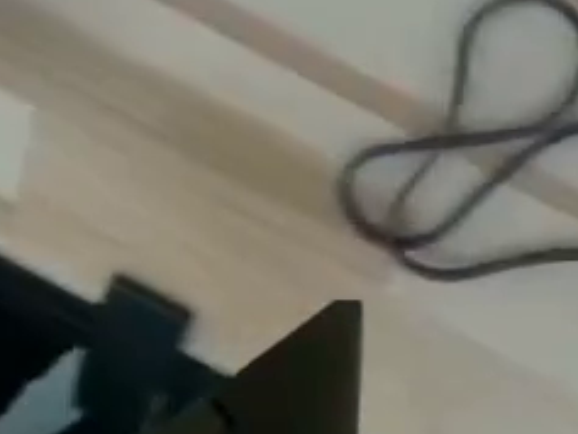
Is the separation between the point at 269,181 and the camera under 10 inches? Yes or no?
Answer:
Yes
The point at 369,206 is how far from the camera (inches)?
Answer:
Roughly 7.5 inches
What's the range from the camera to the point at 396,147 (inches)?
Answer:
Roughly 7.1 inches
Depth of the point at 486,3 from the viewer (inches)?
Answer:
Roughly 6.2 inches
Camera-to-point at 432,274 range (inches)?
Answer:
Roughly 7.6 inches
